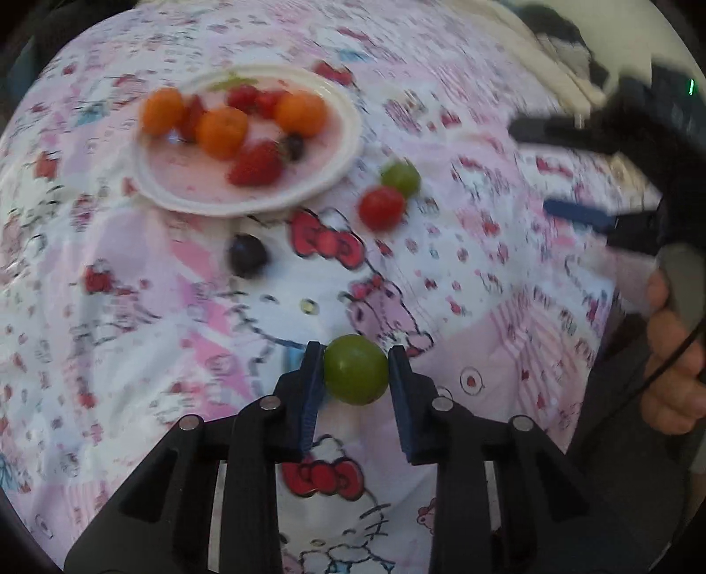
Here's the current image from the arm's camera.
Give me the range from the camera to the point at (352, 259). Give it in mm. 176
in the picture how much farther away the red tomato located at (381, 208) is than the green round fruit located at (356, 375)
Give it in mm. 67
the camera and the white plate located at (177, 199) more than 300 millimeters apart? no
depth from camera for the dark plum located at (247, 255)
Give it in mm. 151
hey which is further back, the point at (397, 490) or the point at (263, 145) point at (263, 145)
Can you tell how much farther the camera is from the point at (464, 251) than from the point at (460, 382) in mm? 42
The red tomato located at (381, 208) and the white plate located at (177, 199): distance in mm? 138
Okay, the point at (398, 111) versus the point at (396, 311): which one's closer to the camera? point at (396, 311)
